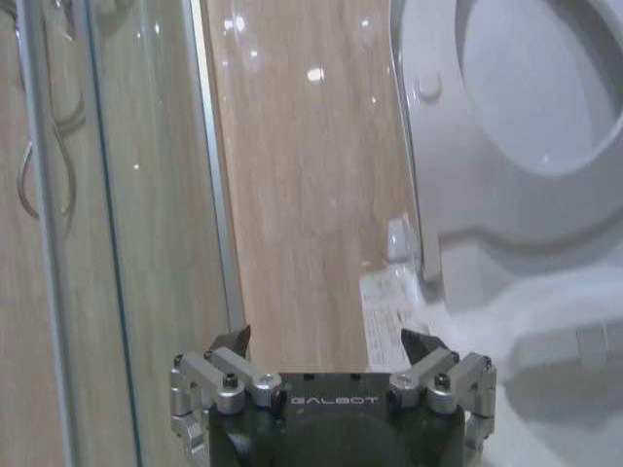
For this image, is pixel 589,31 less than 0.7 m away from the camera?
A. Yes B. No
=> A
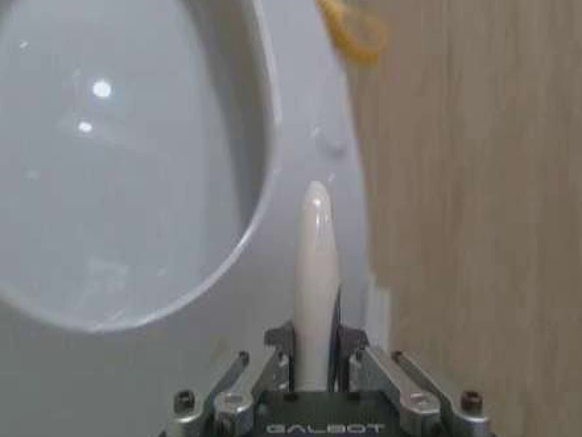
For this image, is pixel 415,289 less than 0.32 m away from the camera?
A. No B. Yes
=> A
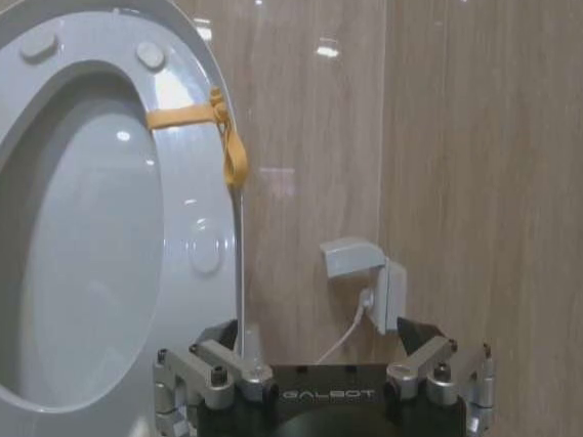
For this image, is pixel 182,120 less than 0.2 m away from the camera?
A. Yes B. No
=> B
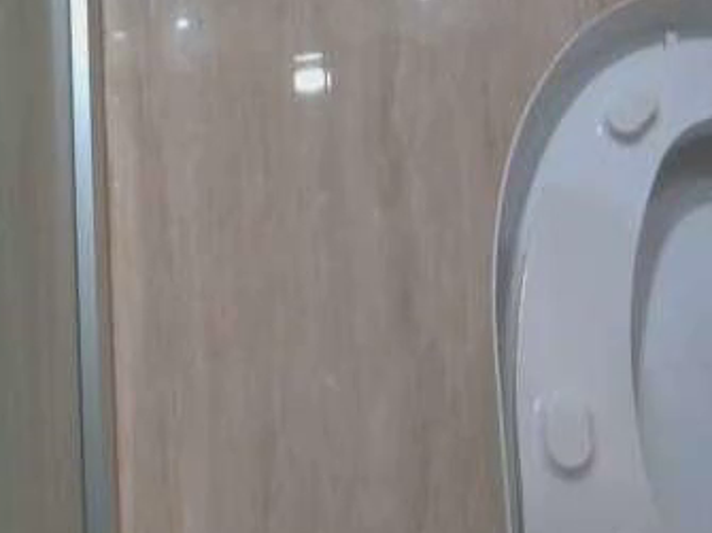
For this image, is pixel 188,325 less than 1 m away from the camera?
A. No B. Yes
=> B
